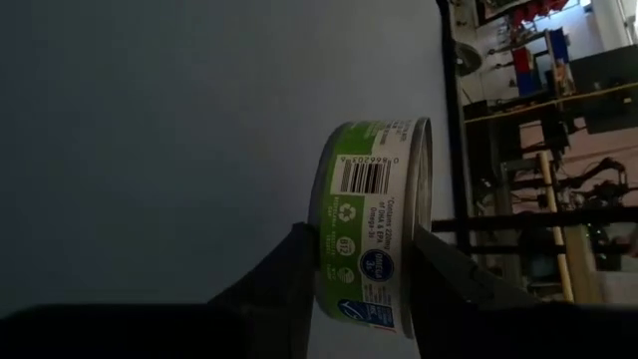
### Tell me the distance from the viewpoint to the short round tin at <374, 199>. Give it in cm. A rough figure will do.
Looks like 10 centimeters.

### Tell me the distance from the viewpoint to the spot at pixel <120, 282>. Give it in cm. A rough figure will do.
Looks like 13 centimeters.

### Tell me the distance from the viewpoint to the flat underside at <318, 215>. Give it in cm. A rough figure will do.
Looks like 10 centimeters.

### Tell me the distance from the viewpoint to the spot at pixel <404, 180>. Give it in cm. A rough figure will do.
Looks like 10 centimeters.

